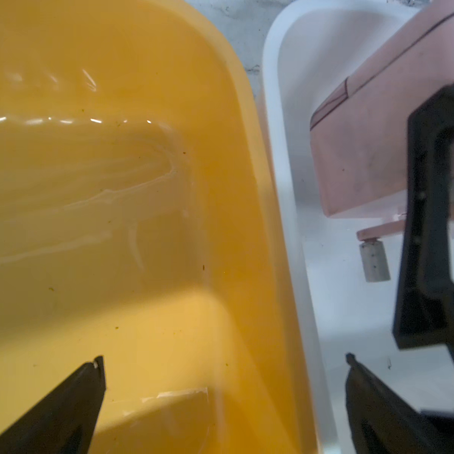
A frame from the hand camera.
For the yellow storage box at (43, 197) to get to the held sharpener at (397, 117), it must be dragged across the image to the right.
The vertical direction in the picture that takes the yellow storage box at (43, 197) to the held sharpener at (397, 117) is up.
